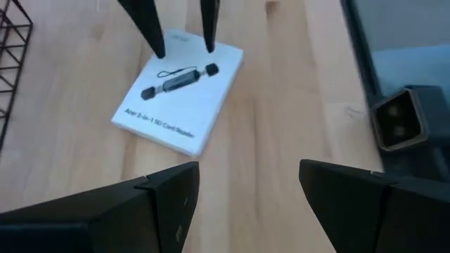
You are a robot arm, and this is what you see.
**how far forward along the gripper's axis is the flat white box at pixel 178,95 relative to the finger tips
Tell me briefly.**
Around 0.110 metres forward.

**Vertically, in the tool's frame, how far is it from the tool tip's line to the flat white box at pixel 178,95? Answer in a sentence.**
Offset is 0.013 metres up.

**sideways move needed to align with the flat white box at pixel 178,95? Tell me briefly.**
Just about 0.055 metres left.

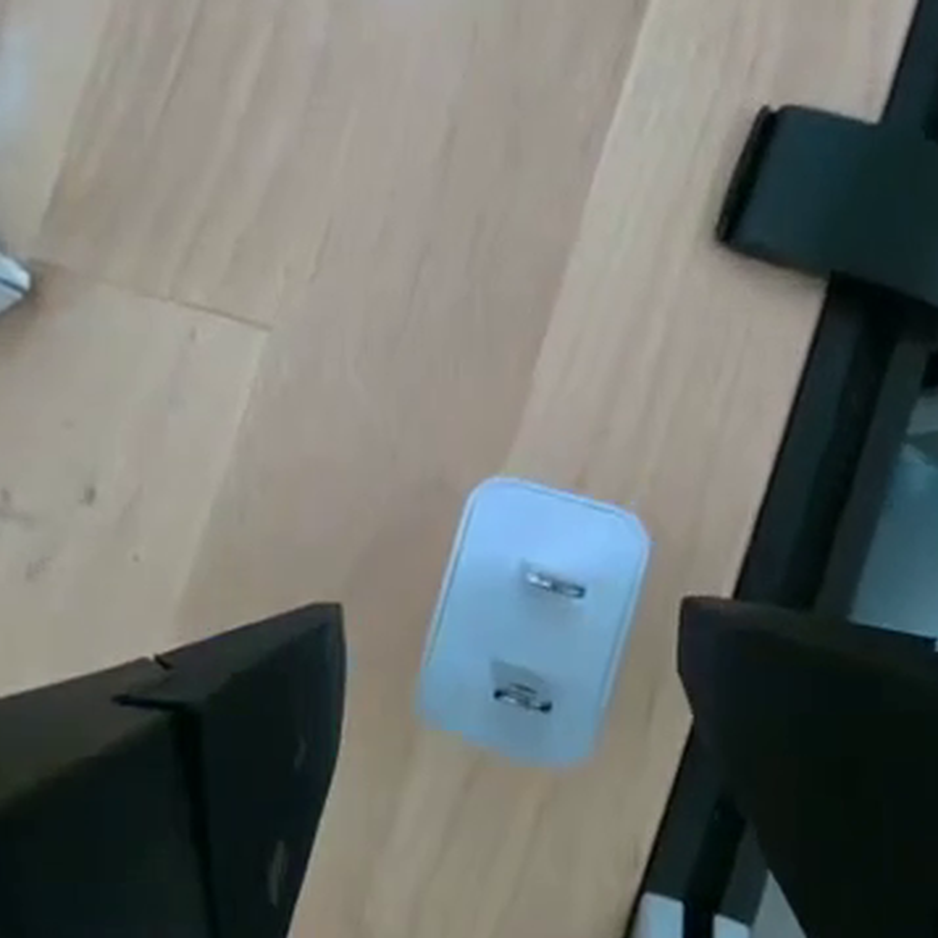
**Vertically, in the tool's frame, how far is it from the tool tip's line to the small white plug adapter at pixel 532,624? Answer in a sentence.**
Offset is 0.003 metres up.

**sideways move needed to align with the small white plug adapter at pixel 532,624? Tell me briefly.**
Just about 0.003 metres right.

